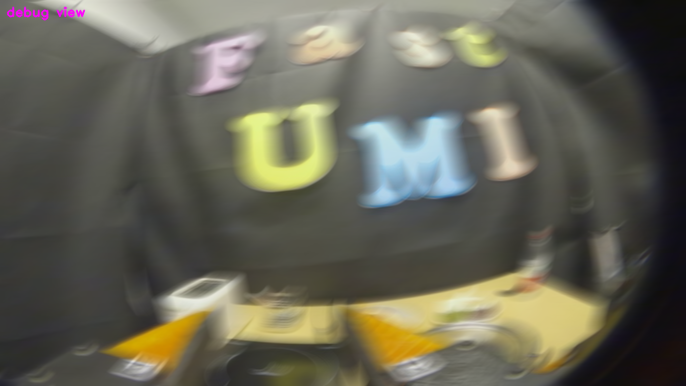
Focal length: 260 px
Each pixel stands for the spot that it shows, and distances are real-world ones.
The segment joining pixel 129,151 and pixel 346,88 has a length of 100.4 cm.
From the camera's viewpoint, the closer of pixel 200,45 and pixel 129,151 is pixel 129,151.
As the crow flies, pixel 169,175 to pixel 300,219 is 57.7 cm.
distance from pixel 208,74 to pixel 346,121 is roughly 68.9 cm
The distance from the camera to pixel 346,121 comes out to 89.8 cm.
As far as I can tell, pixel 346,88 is 91.5 cm from the camera.
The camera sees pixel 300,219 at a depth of 86.2 cm.
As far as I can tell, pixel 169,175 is 84.0 cm from the camera.
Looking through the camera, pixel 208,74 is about 91.6 cm away.
